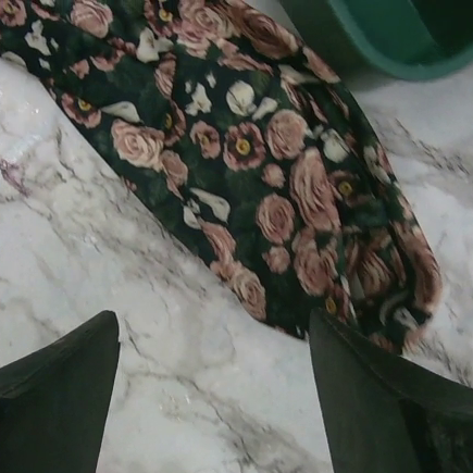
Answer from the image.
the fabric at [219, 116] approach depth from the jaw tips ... 11.0 cm
